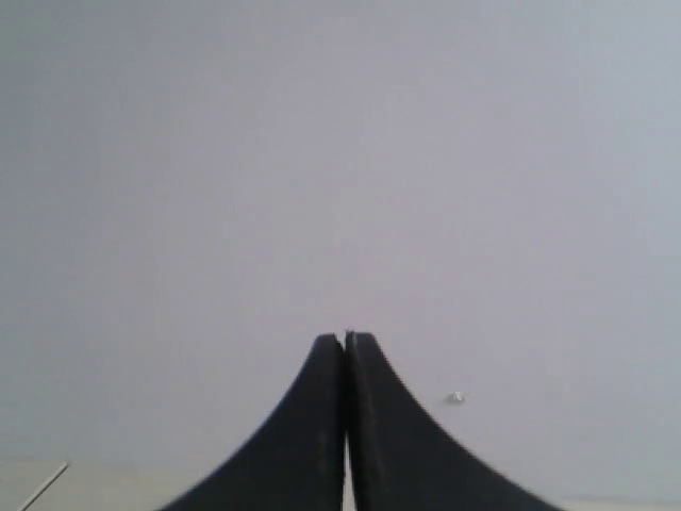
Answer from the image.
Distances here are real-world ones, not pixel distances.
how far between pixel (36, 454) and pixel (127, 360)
194 mm
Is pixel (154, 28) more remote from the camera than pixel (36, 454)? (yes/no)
no
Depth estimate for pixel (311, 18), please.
623 mm
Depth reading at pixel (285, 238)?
670 mm
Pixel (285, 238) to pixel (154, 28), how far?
297 mm
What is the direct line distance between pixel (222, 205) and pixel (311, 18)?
252 mm
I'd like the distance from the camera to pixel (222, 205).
667 mm
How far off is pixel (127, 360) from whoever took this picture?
699 mm
